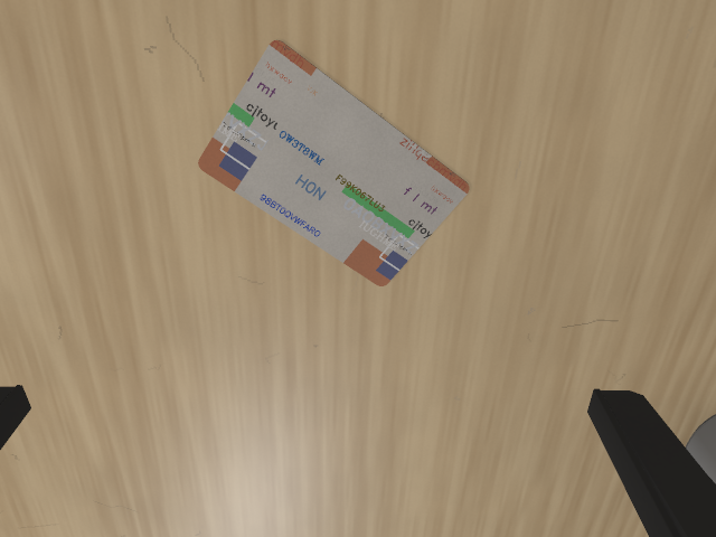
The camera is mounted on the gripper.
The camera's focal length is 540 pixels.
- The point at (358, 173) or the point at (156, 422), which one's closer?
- The point at (358, 173) is nearer.
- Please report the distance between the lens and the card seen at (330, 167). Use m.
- 0.195 metres, roughly.
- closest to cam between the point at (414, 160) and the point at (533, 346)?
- The point at (414, 160) is nearer the lens.
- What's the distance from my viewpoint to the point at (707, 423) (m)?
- That's 0.243 metres.
